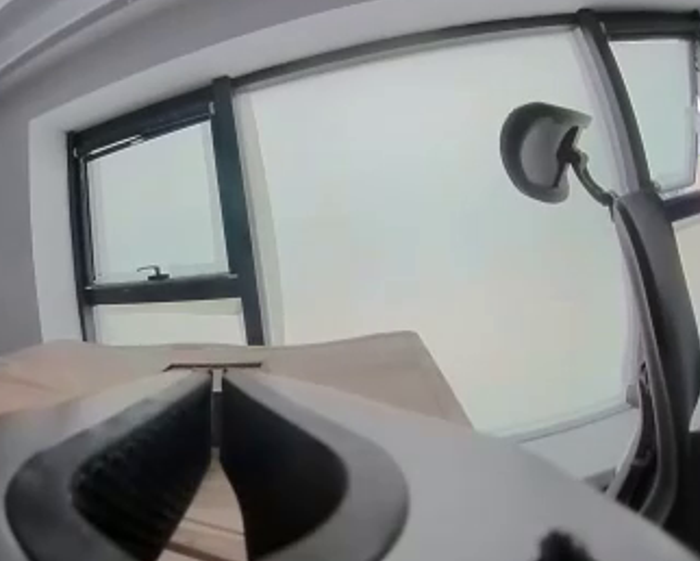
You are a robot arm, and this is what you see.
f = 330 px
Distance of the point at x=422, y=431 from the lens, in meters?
It's 0.086 meters away.
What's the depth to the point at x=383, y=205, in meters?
It's 1.342 meters away.
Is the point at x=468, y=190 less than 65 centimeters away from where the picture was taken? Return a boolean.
false
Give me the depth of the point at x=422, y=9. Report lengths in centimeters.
It's roughly 102.4 centimeters from the lens.
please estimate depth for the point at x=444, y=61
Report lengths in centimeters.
Maybe 126.8 centimeters.
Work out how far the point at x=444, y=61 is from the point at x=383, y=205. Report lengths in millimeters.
About 674 millimeters, straight-line.
